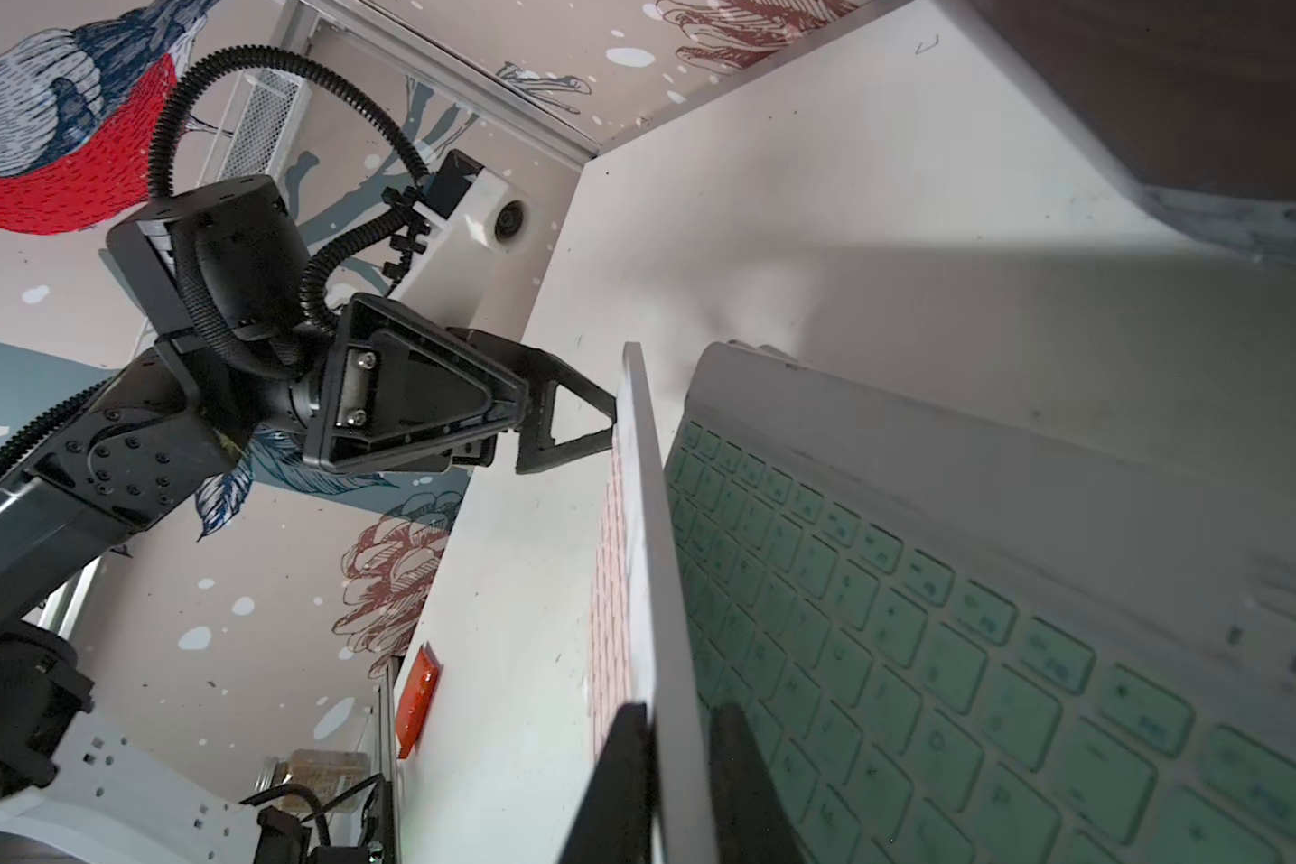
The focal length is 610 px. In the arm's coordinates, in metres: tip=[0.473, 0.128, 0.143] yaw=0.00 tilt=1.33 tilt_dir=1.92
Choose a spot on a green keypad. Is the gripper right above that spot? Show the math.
Green keypad: at (941, 696)
Spot straight below the gripper: (956, 782)
Offset right in the image ≈ 0.001 m
Offset up in the image ≈ 0.015 m
Image right, in the arm's axes = (cos(yaw), sin(yaw)) = (cos(0.00), sin(0.00)) = (1.000, 0.000)
Image up, in the arm's axes = (-sin(yaw), cos(yaw)) = (0.000, 1.000)
Move = offset right × image right + offset up × image up = 0.001 × (1.000, 0.000) + 0.015 × (0.000, 1.000) = (0.001, 0.015) m
Target = tip + move = (0.473, 0.128) + (0.001, 0.015) = (0.474, 0.143) m
Length of the move = √(0.001² + 0.015²) = 0.015 m
Lined up (within 0.02 m)? 0.015 < 0.02, so yes
